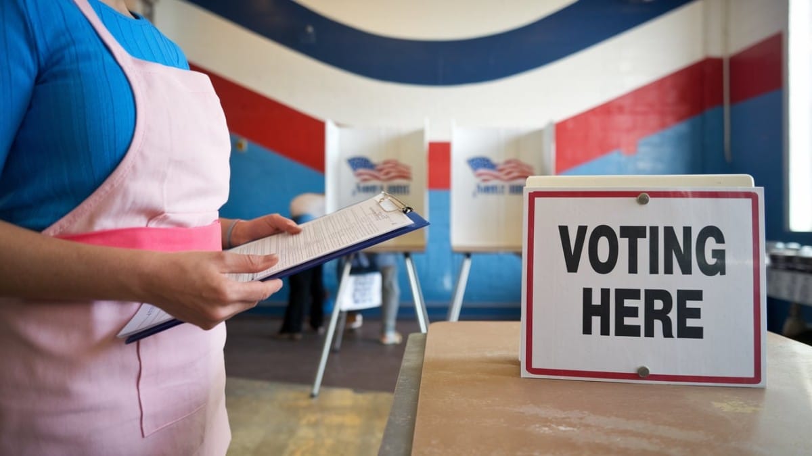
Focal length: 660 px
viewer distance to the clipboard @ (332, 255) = 61 cm
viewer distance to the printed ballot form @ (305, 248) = 66 cm
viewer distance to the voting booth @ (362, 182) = 301 cm
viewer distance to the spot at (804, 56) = 309 cm
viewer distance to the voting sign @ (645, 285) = 68 cm
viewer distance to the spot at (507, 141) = 300 cm
